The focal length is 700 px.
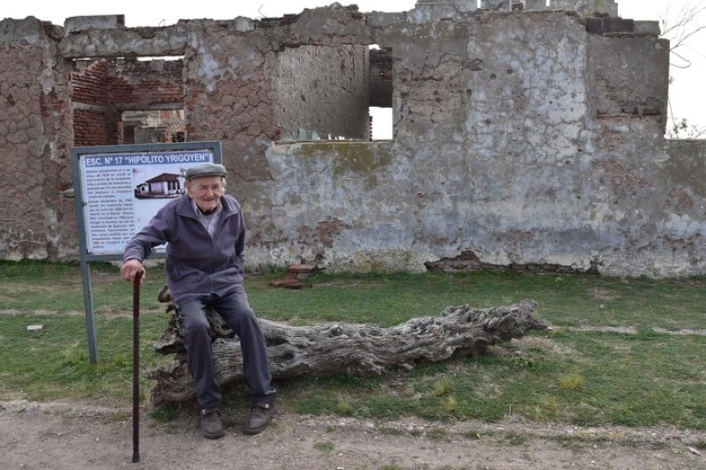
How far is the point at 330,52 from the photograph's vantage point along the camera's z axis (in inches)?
519

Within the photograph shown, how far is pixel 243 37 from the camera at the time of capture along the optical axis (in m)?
9.62

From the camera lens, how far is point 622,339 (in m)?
6.17

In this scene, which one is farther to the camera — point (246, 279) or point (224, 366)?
point (246, 279)

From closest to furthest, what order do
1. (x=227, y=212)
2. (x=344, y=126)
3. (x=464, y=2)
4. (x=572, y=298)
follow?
1. (x=227, y=212)
2. (x=572, y=298)
3. (x=464, y=2)
4. (x=344, y=126)

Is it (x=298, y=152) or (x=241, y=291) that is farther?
(x=298, y=152)

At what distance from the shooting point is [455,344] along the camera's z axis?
513 centimetres

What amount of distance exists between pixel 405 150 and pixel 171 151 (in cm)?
471

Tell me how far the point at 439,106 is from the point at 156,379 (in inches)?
237

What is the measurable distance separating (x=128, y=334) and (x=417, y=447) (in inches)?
137

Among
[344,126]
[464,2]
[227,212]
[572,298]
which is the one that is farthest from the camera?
[344,126]

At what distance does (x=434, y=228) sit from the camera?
9.50 meters

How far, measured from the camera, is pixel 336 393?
471 cm

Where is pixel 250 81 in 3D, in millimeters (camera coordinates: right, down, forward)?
(-1412, -2109, 9617)

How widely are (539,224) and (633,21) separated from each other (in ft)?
9.45

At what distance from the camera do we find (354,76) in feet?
48.4

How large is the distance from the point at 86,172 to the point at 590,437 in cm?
402

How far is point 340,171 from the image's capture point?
376 inches

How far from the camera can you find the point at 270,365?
183 inches

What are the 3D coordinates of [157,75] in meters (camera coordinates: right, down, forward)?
(-4.03, -3.29, 14.45)

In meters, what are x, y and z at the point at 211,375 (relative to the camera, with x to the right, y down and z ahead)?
(-0.86, 0.85, 4.25)

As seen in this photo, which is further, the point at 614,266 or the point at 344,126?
the point at 344,126

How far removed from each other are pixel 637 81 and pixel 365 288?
4.52 metres
